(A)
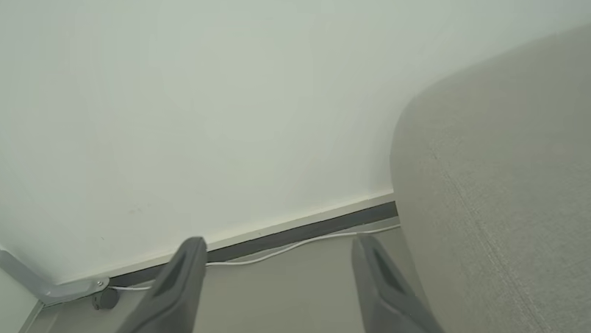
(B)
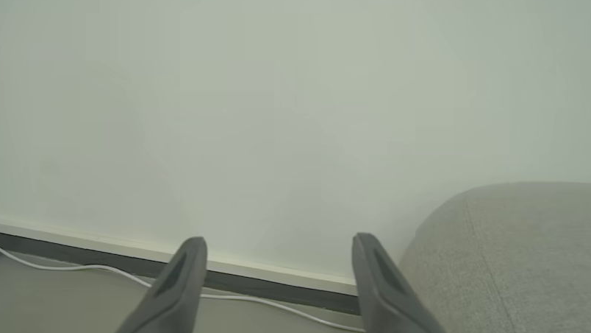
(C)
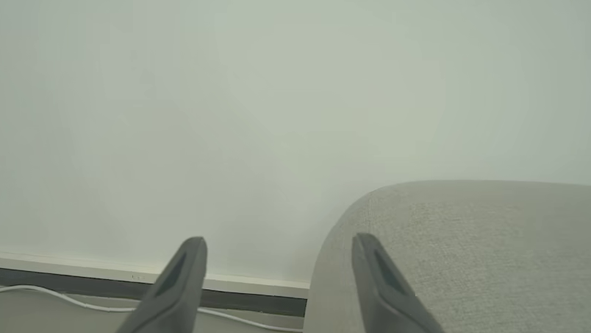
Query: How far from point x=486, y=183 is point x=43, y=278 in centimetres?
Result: 73.6
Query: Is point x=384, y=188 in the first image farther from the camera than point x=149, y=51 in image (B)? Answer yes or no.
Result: yes
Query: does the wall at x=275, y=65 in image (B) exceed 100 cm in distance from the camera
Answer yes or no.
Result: no
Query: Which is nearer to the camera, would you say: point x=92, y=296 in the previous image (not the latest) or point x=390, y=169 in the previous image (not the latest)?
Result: point x=390, y=169 in the previous image (not the latest)
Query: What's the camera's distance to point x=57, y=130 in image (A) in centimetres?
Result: 71.7
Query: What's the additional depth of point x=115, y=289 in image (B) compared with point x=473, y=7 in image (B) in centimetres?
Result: 22.8
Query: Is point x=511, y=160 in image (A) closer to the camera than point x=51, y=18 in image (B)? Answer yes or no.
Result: yes
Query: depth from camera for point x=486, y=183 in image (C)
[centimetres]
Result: 36.3
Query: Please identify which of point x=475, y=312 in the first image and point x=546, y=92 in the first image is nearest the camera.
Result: point x=475, y=312 in the first image
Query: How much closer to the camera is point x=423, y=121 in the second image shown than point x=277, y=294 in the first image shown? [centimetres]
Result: 28.7
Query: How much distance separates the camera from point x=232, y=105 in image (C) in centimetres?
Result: 49.0
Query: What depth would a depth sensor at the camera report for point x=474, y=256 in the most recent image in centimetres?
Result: 22.9
